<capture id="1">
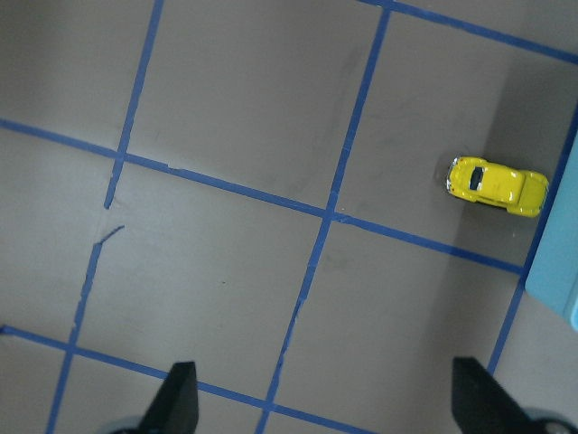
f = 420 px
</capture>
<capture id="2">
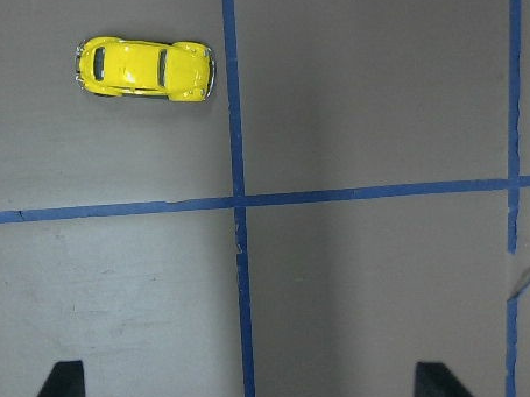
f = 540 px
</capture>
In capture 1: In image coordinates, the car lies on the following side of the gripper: right.
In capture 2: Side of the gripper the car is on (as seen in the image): left
